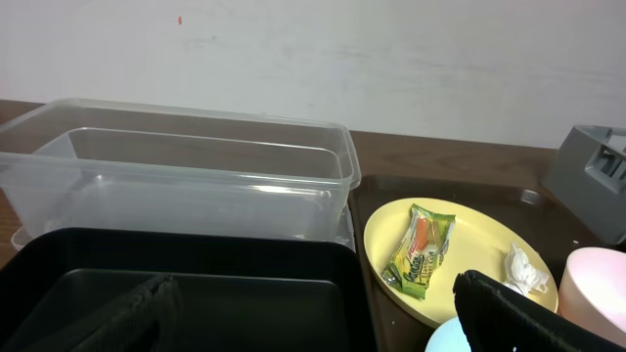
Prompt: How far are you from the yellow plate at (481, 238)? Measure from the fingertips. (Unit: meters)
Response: Estimated at 0.338 m.

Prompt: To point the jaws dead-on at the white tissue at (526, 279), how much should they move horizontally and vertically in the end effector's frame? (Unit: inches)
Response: It's 7.7 in right and 5.6 in down.

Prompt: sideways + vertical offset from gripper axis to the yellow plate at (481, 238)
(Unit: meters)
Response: You'd move 0.194 m right and 0.155 m down.

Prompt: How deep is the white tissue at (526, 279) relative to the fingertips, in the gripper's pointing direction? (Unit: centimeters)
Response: 15.0 cm from the fingertips.

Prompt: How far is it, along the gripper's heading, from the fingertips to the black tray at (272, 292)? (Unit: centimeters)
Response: Around 13.5 cm to go.

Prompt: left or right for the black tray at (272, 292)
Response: Confirmed: left.

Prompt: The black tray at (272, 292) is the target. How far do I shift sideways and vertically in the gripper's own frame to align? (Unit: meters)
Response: Move 0.037 m left and 0.143 m down.

